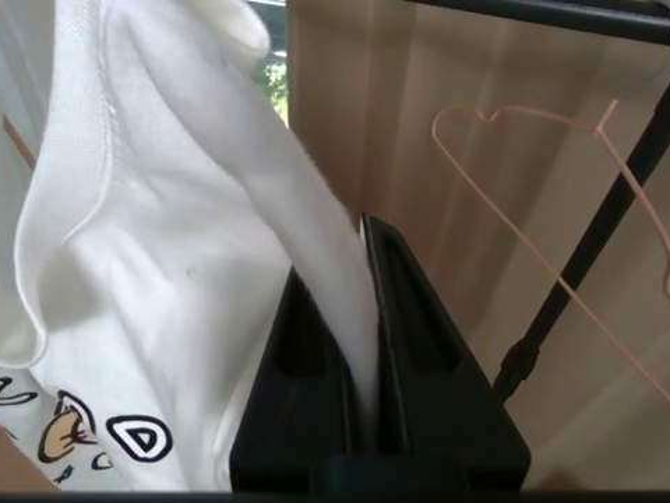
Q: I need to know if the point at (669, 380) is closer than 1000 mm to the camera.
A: Yes
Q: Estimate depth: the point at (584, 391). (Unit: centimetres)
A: 80.1 cm
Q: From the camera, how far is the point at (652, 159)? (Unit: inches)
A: 13.1 in
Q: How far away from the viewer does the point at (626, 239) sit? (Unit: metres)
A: 0.606 m
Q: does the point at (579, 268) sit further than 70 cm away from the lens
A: No
